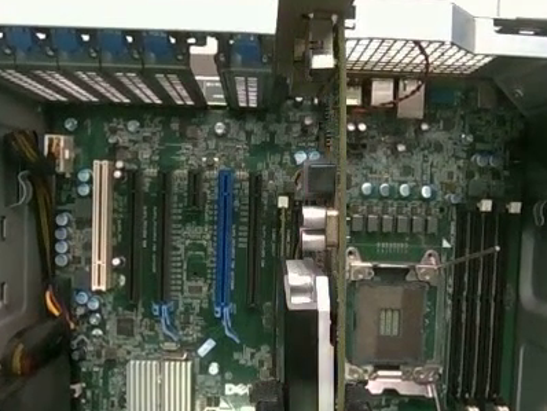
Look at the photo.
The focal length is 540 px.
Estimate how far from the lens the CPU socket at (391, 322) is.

about 37.4 cm

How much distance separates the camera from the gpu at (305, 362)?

about 12.7 cm

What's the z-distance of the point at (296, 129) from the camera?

about 37.4 cm

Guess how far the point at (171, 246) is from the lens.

about 37.2 cm

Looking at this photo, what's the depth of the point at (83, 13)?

about 22.1 cm

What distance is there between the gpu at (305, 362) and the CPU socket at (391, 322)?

about 26.2 cm

